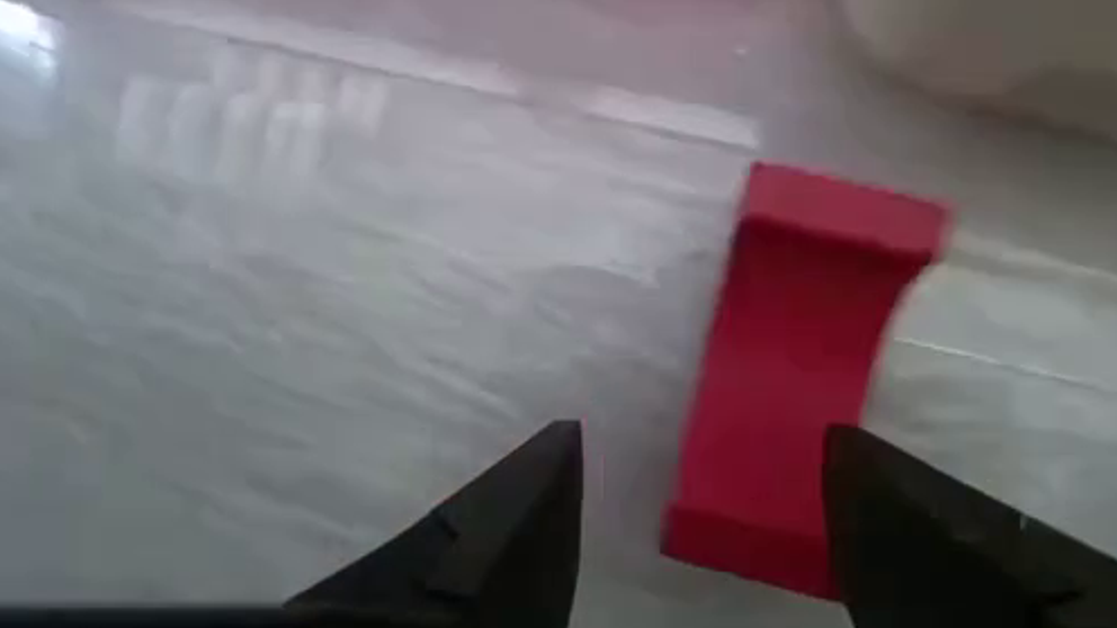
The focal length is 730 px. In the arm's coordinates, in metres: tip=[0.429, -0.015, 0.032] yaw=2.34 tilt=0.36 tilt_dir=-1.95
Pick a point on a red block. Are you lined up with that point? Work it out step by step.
Red block: pixel (796, 383)
Where the gripper would land: (713, 443)
Offset right in the picture ≈ 0.013 m
Offset up in the picture ≈ 0.009 m
Picture right, in the arm's axes = (cos(yaw), sin(yaw)) = (cos(2.34), sin(2.34)) = (-0.696, 0.718)
Picture up, in the arm's axes = (-sin(yaw), cos(yaw)) = (-0.718, -0.696)
Move = offset right × picture right + offset up × picture up = 0.013 × (-0.696, 0.718) + 0.009 × (-0.718, -0.696) = (-0.016, 0.003) m
New position = tip + move = (0.429, -0.015) + (-0.016, 0.003) = (0.413, -0.012) m
Distance to move = √((-0.016)² + 0.003²) = 0.016 m
Lined up (within 0.02 m)? 0.016 < 0.02, so yes
